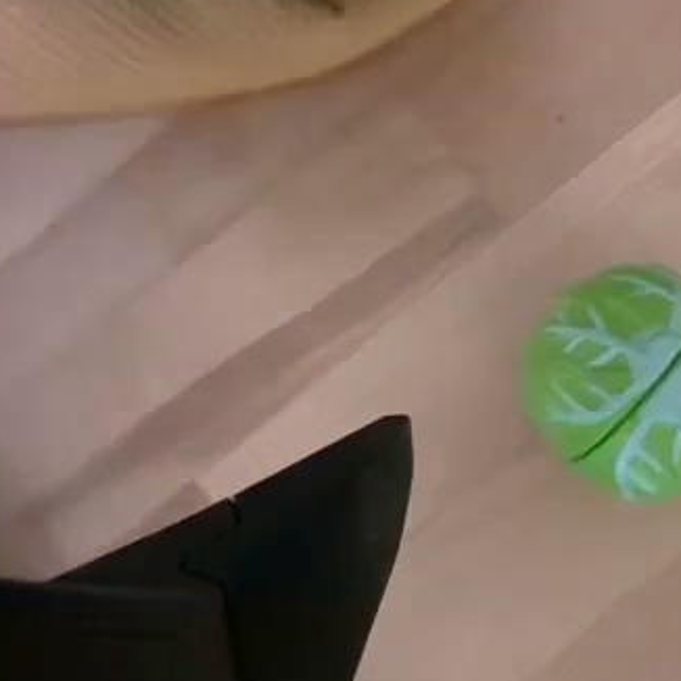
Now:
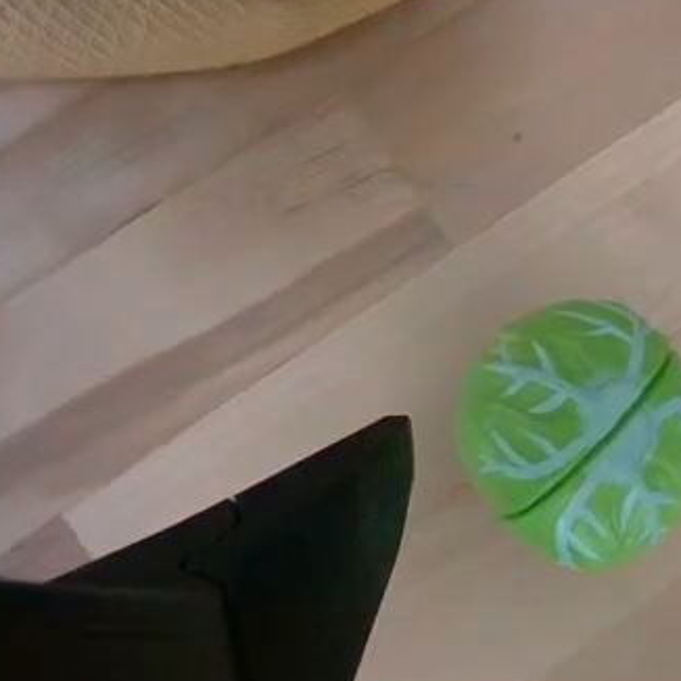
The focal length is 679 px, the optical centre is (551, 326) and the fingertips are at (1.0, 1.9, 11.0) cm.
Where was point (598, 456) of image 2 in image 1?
[649, 401]
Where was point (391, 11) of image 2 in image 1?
[435, 17]
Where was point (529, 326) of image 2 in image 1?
[583, 291]
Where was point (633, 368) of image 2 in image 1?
[676, 323]
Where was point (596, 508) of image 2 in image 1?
[650, 447]
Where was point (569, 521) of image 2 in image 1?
[627, 459]
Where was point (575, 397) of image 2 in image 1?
[625, 351]
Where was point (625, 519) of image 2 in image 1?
[677, 455]
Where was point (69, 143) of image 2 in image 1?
[169, 160]
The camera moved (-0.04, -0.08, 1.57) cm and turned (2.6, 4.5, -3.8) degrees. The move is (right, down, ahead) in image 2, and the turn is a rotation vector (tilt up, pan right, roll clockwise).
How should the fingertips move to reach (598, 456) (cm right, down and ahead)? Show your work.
In image 1: (649, 401)
Lens distortion: small
Without the rotation = (649, 401) rotated by (-2.6, -4.5, 3.8) degrees = (589, 436)
Shift in y = 436 - 456 = -20 px
Pixels from centre = 436 - 326 = 110 px
Depth = (focal length * move down - pixels from centre * move ahead) / shift = (679 * (-0.08) - 110 * 1.57) / (-20) = (-54.32 - 172.7) / (-20) = -227.02 / (-20) = 11.4 cm
Right of the camera = (x - centre x) * depth / focal length = (598 - 551) * 11.4 / 679 = 0.8 cm
Down from the camera = (y - centre y) * depth / focal length = (456 - 326) * 11.4 / 679 = 2.2 cm
Offset = (right, down, depth) - fingertips = (0.8, 2.2, 11.4) - (1.0, 1.9, 11.0) = (-0.2, 0.3, 0.4) cm
Would the fingertips close on that exact spot? yes
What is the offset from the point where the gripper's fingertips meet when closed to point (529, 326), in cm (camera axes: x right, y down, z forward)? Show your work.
In image 1: (583, 291)
Lens distortion: small
Without the rotation = (583, 291) rotated by (-2.6, -4.5, 3.8) degrees = (531, 322)
Shift in y = 322 - 326 = -4 px, too small to triangulate
Depth ≈ 12.5 cm
Right of the camera = (x - centre x) * depth / focal length = (529 - 551) * 12.5 / 679 = -0.4 cm
Down from the camera = (y - centre y) * depth / focal length = (326 - 326) * 12.5 / 679 = 0.0 cm
Offset = (right, down, depth) - fingertips = (-0.4, 0.0, 12.5) - (1.0, 1.9, 11.0) = (-1.4, -1.9, 1.5) cm
Would the fingertips close on that exact spot? no
